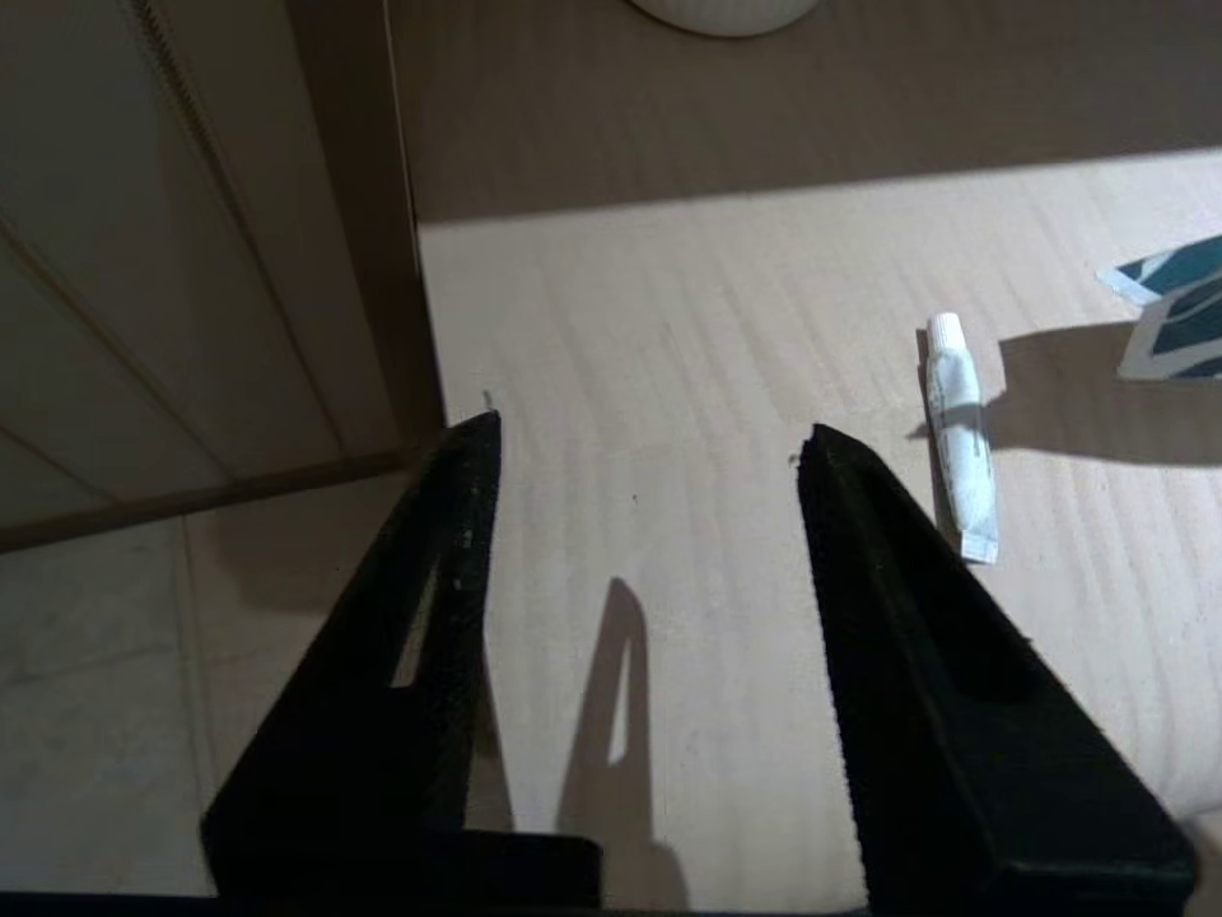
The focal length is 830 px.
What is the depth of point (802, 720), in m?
0.213
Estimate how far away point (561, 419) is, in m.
0.229
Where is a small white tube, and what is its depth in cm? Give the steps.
Position in the image: (954, 383)
Opposite edges: (939, 315), (981, 562)
Span in pixels = sqrt((981 - 939)**2 + (562 - 315)**2) = 251 px
True span ~ 7.4 cm
Depth = focal length * true span / span in pixels = 830 * 7.4 / 251 = 24.5 cm
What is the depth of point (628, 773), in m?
0.203
